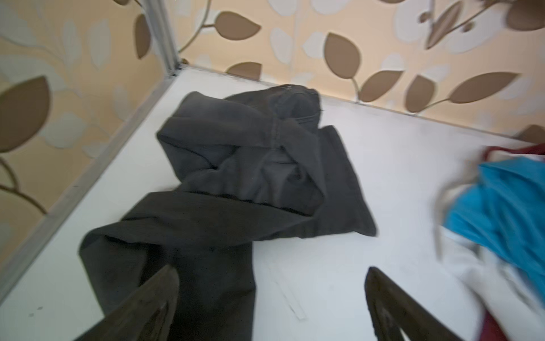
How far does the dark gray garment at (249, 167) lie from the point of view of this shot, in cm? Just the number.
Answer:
23.6
